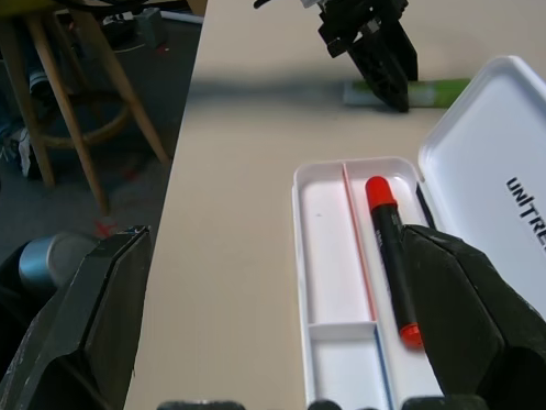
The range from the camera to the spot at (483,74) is twenty-eight centimetres.
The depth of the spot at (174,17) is two hundred forty-six centimetres.
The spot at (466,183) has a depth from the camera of twenty-seven centimetres.
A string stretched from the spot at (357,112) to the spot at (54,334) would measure thirty-five centimetres.
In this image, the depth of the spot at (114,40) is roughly two hundred twenty-eight centimetres.
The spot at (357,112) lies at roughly thirty-nine centimetres from the camera.
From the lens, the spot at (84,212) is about one hundred thirty-nine centimetres away.
